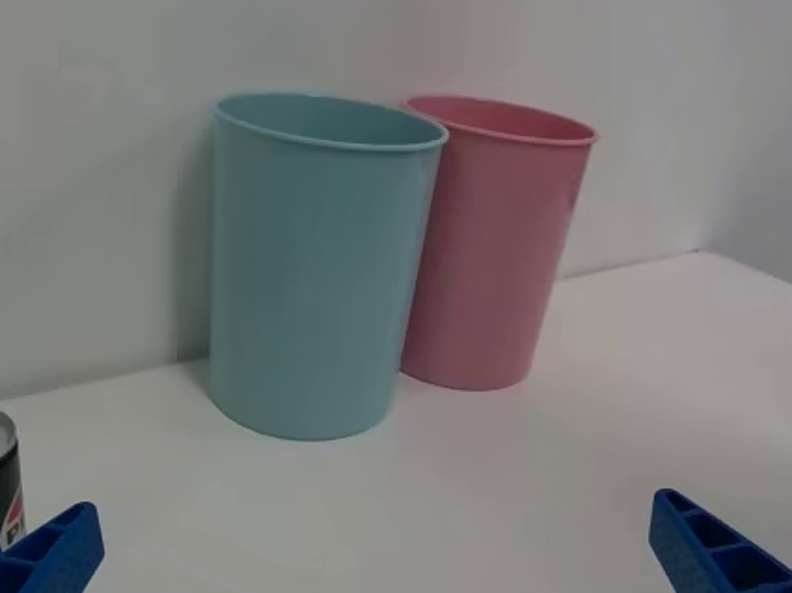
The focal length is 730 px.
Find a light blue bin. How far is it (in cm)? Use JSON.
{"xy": [319, 235], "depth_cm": 47.9}
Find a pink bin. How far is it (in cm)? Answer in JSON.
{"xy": [505, 198], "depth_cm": 56.6}
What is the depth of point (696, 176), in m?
0.97
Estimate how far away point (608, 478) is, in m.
0.54
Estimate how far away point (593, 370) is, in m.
0.71
